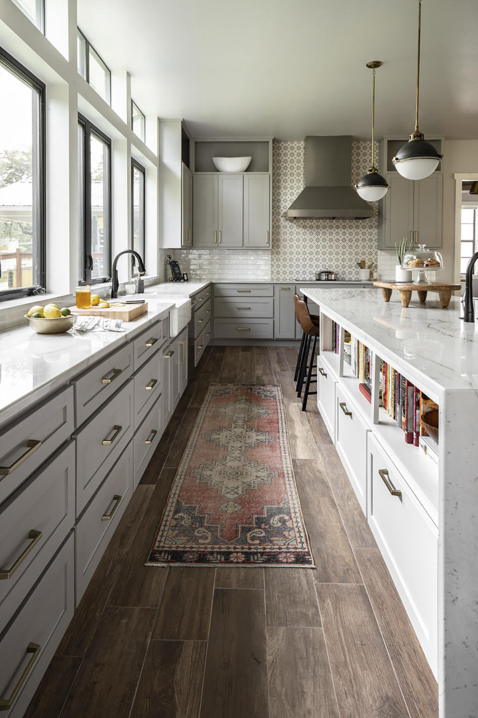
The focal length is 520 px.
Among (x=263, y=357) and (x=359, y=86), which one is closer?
(x=359, y=86)

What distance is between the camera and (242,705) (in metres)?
1.33

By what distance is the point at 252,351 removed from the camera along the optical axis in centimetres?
691

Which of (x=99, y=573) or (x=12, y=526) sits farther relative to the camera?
(x=99, y=573)

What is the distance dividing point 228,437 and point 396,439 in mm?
1733

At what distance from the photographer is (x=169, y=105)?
5.79 m

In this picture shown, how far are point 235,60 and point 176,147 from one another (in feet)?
6.54

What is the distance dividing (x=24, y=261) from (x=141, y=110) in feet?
12.2

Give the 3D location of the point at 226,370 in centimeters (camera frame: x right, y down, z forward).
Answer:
(-14, 13, 566)

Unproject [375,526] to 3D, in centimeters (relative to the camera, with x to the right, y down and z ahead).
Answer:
(53, 65, 201)

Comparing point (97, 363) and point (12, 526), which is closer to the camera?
point (12, 526)

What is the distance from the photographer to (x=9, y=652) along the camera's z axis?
1.12 m

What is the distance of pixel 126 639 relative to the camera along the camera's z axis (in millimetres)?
1564

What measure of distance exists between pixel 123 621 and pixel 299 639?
0.56 meters

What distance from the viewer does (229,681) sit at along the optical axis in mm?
1409

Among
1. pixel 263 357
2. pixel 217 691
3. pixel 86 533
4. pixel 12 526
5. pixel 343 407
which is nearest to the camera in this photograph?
pixel 12 526

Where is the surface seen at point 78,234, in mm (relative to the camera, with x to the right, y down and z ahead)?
(-1200, -935, 3889)

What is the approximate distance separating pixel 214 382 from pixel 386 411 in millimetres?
3011

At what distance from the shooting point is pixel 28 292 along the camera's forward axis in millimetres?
3080

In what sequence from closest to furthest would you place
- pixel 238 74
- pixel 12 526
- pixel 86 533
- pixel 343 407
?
pixel 12 526 < pixel 86 533 < pixel 343 407 < pixel 238 74

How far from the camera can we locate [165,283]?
6.74 meters

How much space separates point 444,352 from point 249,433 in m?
2.16

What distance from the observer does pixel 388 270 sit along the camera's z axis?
7457 mm
